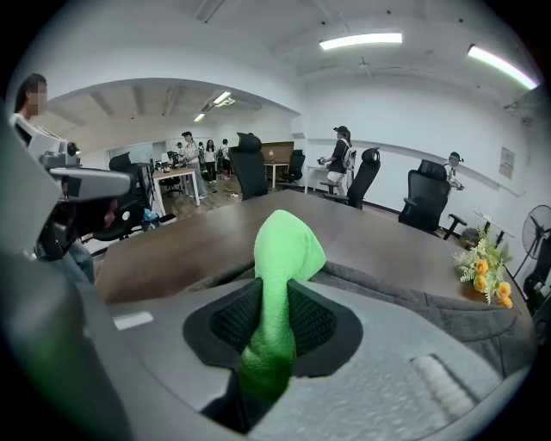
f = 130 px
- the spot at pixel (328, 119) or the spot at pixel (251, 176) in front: spot at pixel (251, 176)
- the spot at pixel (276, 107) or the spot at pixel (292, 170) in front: spot at pixel (276, 107)
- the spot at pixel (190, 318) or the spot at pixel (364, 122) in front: spot at pixel (190, 318)
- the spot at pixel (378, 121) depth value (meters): 1.9
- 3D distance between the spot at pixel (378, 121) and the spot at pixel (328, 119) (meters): 1.2
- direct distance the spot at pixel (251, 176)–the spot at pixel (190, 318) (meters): 1.2
